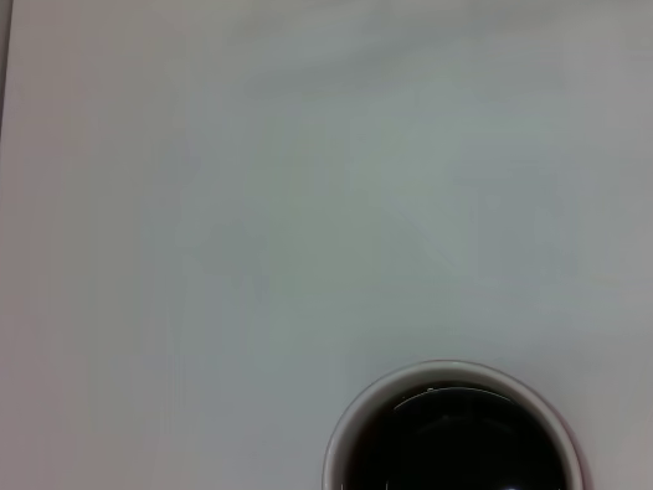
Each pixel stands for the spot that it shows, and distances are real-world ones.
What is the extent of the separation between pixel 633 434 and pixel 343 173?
174 mm

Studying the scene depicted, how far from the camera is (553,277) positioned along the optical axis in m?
0.336

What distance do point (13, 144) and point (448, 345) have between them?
0.277 meters

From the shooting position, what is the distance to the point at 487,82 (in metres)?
0.376

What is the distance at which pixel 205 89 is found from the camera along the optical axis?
417mm

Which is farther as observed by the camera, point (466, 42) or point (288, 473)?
point (466, 42)

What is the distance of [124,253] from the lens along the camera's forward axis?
1.291 ft

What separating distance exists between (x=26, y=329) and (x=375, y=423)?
0.207 meters

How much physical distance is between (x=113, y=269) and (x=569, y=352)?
0.741 feet

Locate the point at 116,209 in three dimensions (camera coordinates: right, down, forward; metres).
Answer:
(-0.113, -0.019, 0.404)

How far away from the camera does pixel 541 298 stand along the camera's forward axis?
0.334 meters

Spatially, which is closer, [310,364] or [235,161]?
[310,364]

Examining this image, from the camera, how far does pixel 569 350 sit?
32.4 centimetres

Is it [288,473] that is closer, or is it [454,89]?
[288,473]

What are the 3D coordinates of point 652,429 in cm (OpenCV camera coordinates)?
(12.8, 7.3, 30.6)

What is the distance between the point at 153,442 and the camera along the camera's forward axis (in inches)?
13.93

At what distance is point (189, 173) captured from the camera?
1.316ft

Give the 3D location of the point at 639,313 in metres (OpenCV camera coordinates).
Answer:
(0.130, 0.028, 0.322)

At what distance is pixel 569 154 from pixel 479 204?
45 mm

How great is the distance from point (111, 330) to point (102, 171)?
0.303 feet

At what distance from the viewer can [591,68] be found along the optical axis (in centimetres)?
36.5
